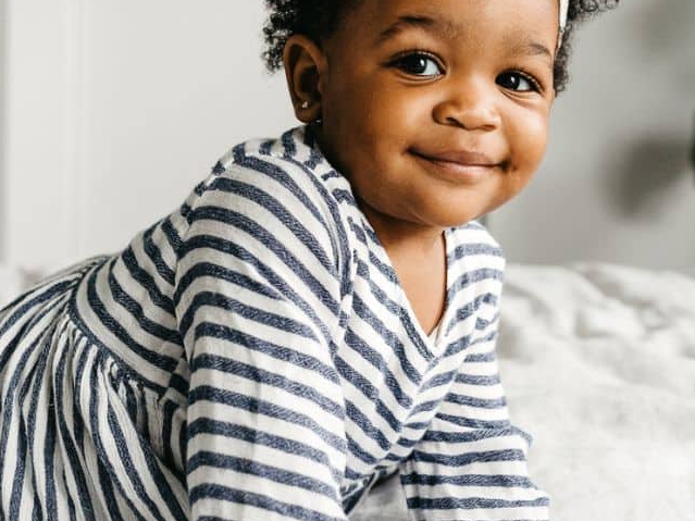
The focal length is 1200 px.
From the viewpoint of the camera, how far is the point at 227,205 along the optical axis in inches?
27.2

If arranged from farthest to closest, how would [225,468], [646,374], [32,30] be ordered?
1. [32,30]
2. [646,374]
3. [225,468]

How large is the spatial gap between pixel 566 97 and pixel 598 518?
6.65ft

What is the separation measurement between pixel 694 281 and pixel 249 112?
124 centimetres

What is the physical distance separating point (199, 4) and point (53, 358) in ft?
6.15

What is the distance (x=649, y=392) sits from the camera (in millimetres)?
1145

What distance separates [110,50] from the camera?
2.53 meters

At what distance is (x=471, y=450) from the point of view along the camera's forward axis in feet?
2.78

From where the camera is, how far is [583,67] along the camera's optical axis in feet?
9.08

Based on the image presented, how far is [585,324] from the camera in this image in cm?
142

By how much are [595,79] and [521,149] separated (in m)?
2.15

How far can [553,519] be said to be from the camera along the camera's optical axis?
87 cm

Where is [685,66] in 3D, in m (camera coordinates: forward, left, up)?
(2.80, -0.79, 0.45)

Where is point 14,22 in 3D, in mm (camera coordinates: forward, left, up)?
(2415, 676, 484)

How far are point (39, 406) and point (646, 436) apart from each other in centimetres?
54

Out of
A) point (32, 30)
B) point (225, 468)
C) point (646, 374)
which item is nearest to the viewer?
point (225, 468)

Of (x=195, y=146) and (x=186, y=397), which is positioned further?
(x=195, y=146)

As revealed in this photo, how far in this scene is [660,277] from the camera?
1623 millimetres

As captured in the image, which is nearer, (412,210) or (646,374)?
(412,210)

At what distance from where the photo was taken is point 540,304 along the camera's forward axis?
1471 mm

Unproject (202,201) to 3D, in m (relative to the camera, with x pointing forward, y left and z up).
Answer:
(0.71, 0.09, 0.03)

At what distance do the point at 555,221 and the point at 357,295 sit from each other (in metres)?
2.19

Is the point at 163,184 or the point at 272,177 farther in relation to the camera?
the point at 163,184
